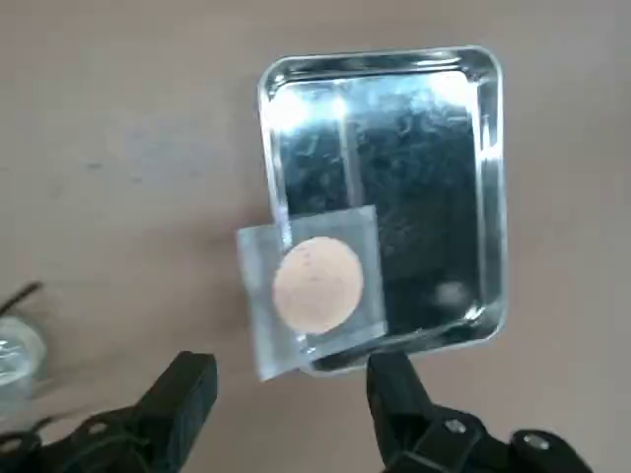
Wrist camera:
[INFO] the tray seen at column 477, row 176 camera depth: 0.350 m
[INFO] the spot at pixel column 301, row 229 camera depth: 0.321 m
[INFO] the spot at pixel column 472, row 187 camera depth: 0.351 m
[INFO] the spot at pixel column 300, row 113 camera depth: 0.311 m
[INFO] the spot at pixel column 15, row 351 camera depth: 0.300 m
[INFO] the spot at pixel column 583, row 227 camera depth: 0.384 m
